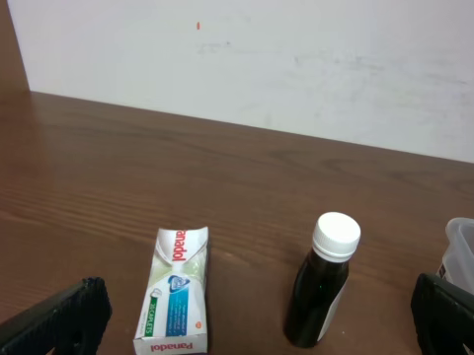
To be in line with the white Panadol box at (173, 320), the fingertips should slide 5.8 cm to the left.
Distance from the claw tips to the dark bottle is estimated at 13.8 cm.
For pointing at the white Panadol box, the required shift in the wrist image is down.
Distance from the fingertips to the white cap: 13.1 cm.
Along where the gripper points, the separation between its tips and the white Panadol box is 9.2 cm.
